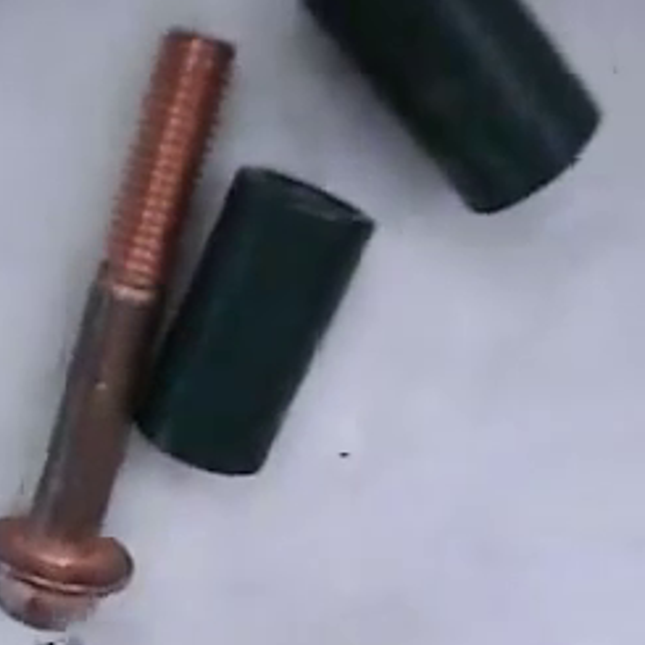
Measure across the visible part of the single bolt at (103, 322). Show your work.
Physical span: about 7.9 cm
Edges: (43, 626), (160, 40)
Apparent span = sqrt((160 - 43)^2 + (626 - 40)^2) = 598 px
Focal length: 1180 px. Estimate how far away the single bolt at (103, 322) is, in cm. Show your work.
Depth = focal length * physical span / apparent span = 1180 * 7.9 / 598 = 15.6 cm
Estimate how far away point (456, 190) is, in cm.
14.2
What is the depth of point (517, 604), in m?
0.184
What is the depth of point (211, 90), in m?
0.142
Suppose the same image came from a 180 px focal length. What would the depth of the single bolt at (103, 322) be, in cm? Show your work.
Depth = focal length * physical span / apparent span = 180 * 7.9 / 598 = 2.4 cm
